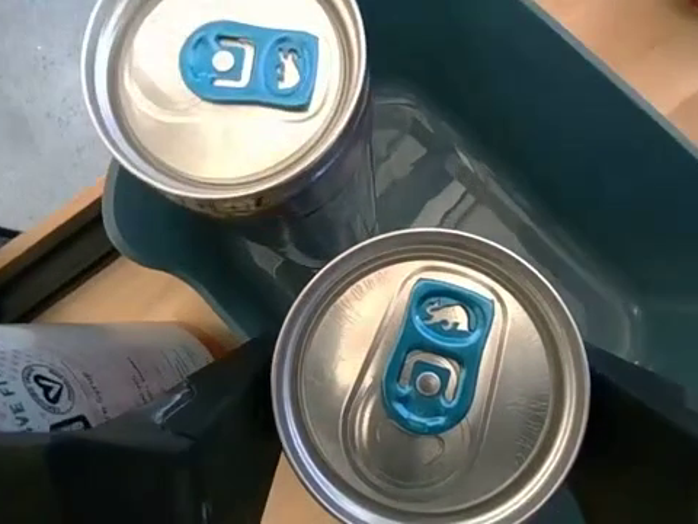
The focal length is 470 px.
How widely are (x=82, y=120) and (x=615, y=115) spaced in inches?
48.95

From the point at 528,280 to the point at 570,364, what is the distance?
1.5 cm

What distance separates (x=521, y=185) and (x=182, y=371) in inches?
6.31

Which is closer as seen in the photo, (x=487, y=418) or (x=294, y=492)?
(x=487, y=418)

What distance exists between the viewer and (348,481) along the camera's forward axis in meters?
0.077

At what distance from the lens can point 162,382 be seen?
0.131 metres

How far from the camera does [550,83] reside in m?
0.160

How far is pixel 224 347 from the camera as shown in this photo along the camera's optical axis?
21.3 cm

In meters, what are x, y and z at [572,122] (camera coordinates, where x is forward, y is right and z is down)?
(0.165, 0.079, -0.049)

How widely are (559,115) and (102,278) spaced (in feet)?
0.687

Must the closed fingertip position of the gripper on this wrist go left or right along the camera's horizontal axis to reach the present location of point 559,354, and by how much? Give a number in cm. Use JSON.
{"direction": "right", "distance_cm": 2.3}

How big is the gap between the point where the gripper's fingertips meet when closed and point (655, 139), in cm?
10.8

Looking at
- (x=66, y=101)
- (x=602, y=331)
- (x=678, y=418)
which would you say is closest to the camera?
(x=678, y=418)

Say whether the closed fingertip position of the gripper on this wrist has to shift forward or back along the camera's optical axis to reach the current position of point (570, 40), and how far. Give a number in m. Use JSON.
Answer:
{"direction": "forward", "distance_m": 0.035}

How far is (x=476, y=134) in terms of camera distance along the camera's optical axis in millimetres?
212

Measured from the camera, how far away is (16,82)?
3.743ft

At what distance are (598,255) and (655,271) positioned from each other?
0.080 ft

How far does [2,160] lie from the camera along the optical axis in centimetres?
112.1

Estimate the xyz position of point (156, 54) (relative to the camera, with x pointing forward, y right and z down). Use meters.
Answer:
(0.087, -0.036, -0.038)

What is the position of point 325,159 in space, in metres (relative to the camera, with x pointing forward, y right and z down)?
(0.086, -0.004, -0.019)

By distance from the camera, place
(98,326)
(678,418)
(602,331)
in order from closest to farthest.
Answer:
1. (678,418)
2. (98,326)
3. (602,331)

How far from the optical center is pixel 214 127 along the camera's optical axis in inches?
3.37

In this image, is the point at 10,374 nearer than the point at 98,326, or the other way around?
the point at 10,374

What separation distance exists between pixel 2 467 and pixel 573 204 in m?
0.203

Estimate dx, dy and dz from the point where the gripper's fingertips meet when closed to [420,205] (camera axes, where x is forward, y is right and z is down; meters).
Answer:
(0.109, 0.022, -0.046)

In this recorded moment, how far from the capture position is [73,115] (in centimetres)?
112.4
